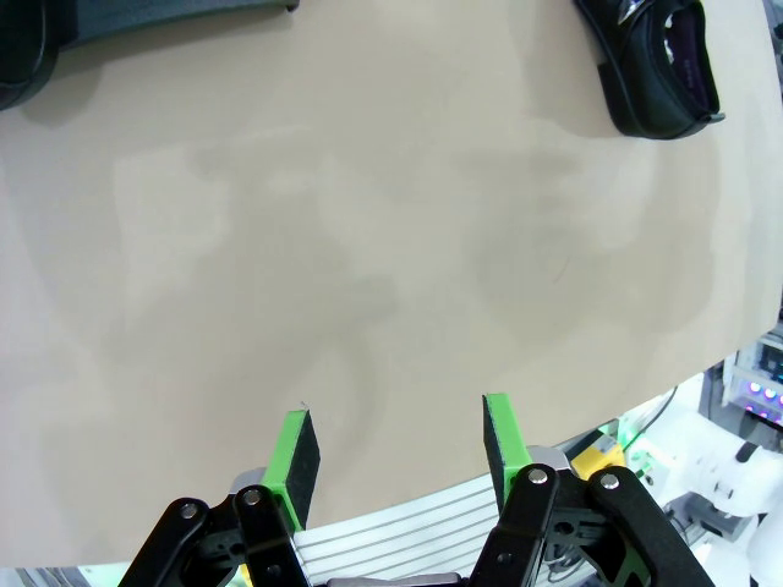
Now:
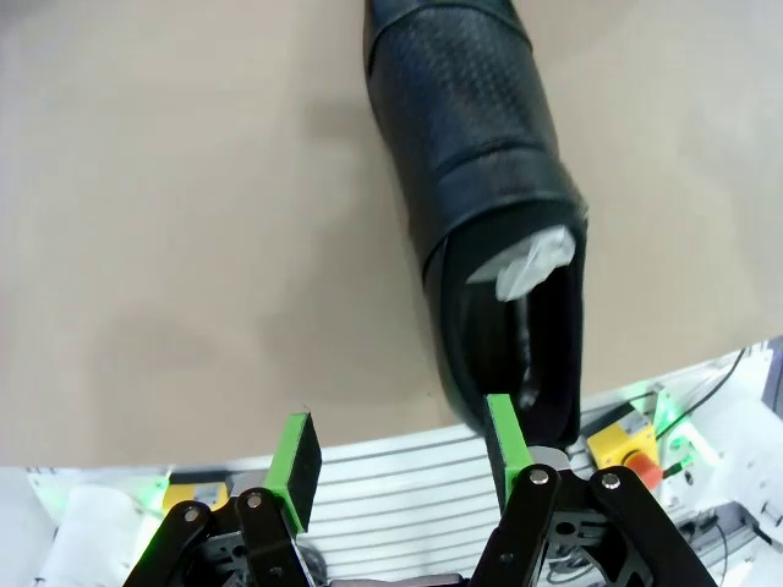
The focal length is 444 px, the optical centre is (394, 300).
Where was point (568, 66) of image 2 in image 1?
[582, 217]
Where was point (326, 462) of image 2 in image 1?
[375, 510]
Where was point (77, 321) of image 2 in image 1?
[227, 429]
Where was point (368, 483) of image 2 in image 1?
[408, 522]
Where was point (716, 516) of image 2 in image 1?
[672, 510]
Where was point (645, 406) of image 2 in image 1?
[609, 430]
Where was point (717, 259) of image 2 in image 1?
[666, 325]
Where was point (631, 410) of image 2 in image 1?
[601, 434]
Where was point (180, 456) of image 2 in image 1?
[310, 524]
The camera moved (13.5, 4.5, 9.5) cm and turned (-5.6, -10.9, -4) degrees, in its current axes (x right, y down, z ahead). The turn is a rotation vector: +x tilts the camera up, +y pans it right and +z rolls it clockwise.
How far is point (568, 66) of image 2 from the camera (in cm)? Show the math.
Same point in image 1: (582, 217)
Lens distortion: too large to triangulate
Depth by eye ≈ 22.0 cm
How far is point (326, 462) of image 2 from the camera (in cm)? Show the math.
Same point in image 1: (375, 510)
Lens distortion: too large to triangulate
Depth by eye ≈ 45.3 cm
